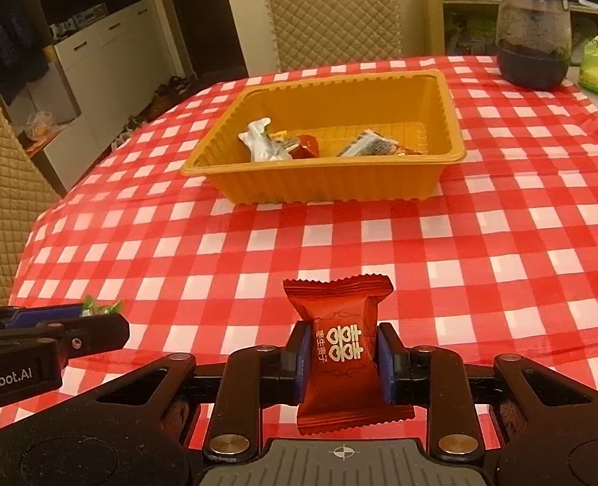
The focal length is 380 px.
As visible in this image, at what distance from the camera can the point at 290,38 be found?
1163 millimetres

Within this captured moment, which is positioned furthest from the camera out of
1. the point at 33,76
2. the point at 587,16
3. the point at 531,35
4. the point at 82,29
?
the point at 82,29

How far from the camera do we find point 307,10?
43.11 inches

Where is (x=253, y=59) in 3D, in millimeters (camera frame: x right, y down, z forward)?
(-204, -752, 1479)

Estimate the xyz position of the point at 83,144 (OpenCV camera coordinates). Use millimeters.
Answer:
(-1369, -600, 2123)

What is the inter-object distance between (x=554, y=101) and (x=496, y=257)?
343mm

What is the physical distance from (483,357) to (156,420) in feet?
0.782

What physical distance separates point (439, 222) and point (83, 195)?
0.504 m

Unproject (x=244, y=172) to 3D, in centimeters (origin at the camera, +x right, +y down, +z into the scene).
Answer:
(-5.4, -6.8, 37.3)

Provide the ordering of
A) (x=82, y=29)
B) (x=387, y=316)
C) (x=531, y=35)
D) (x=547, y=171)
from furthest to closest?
(x=82, y=29) > (x=531, y=35) > (x=547, y=171) > (x=387, y=316)

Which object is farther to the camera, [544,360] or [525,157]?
[525,157]

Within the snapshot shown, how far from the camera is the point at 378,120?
19.16 inches

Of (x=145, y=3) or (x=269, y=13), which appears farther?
(x=145, y=3)

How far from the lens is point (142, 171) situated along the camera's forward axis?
54.6 centimetres

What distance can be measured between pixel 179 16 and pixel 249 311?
11.034 feet

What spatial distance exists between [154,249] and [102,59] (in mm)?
2464

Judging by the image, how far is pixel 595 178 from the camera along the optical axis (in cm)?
33.1

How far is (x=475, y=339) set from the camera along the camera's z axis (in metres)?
0.253

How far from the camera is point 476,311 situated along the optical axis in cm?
27.0

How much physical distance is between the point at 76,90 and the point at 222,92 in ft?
6.278

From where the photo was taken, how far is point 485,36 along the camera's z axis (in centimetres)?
118.6

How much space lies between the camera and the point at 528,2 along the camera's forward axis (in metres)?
0.414
